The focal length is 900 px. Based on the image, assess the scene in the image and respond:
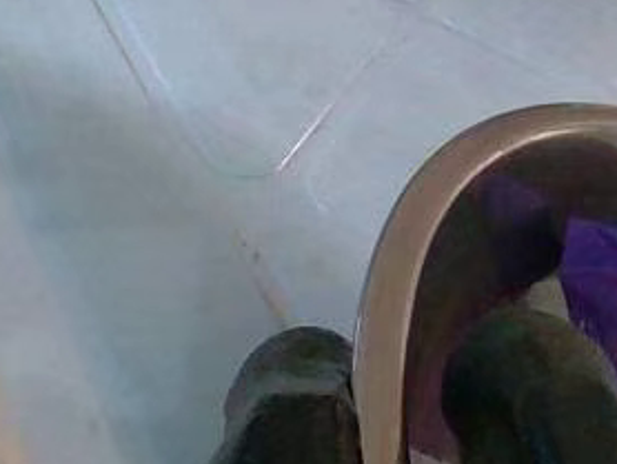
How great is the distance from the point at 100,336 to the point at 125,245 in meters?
0.024

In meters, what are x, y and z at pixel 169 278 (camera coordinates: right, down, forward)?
(-0.023, 0.008, 0.151)

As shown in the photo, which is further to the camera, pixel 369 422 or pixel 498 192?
pixel 498 192

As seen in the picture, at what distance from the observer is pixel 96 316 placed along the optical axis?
0.138 metres

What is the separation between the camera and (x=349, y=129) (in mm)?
215

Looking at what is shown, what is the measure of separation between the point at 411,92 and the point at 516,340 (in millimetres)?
167

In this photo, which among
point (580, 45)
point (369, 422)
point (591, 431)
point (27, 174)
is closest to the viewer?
point (591, 431)

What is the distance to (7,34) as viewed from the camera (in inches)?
7.52

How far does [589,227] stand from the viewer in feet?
0.449

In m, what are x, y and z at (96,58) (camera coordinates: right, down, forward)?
(-0.046, -0.037, 0.199)

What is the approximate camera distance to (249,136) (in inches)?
7.75

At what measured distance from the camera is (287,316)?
154 millimetres

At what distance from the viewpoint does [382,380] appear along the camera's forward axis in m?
0.094

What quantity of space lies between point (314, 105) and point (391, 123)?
0.021 m

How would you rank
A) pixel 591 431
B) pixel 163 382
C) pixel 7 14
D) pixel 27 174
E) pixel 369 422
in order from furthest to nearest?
pixel 7 14 → pixel 27 174 → pixel 163 382 → pixel 369 422 → pixel 591 431

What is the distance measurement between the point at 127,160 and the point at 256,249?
3.2cm

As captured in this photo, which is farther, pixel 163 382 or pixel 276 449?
pixel 163 382

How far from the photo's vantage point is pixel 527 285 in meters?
0.150

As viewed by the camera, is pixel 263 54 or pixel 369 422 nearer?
pixel 369 422

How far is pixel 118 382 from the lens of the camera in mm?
128

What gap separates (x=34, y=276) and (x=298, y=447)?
3.43 inches

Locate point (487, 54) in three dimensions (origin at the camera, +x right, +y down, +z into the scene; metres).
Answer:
(0.056, -0.055, 0.284)

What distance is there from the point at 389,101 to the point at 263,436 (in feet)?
0.562
